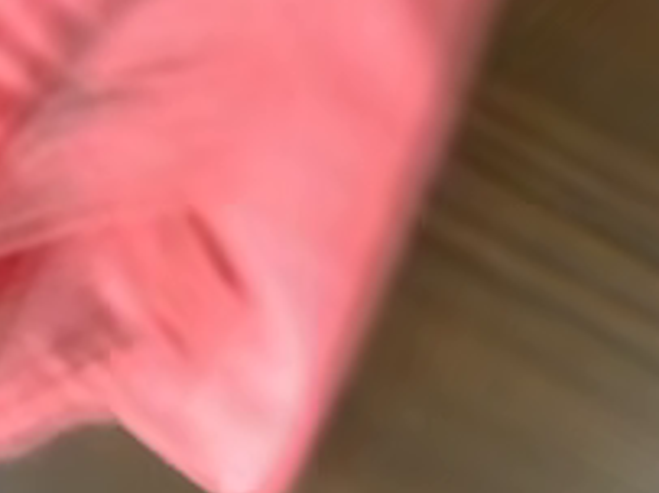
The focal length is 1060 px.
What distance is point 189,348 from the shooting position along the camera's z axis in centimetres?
21.9

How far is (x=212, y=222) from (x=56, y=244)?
3.1 centimetres

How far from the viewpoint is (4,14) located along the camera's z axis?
0.205 meters

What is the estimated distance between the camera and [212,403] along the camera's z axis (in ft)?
0.745

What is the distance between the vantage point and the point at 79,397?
21.5 cm

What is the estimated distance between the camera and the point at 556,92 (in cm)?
22.0

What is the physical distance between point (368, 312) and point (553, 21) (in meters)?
0.074

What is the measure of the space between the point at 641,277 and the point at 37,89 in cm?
12.8

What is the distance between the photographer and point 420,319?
238 mm

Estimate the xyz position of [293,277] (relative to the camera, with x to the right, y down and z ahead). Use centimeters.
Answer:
(-0.7, 0.7, 21.8)

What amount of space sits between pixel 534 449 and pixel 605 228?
52mm

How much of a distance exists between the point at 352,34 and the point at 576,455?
105 mm

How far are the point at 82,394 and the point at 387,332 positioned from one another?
70mm

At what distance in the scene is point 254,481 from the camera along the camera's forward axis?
0.240 metres

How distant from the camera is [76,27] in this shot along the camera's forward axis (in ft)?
0.672

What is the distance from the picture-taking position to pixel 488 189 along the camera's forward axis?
0.228 meters

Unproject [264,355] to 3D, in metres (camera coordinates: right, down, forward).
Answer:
(-0.014, 0.024, 0.225)

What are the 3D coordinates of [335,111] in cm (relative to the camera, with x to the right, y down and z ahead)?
(0.1, -2.5, 20.6)
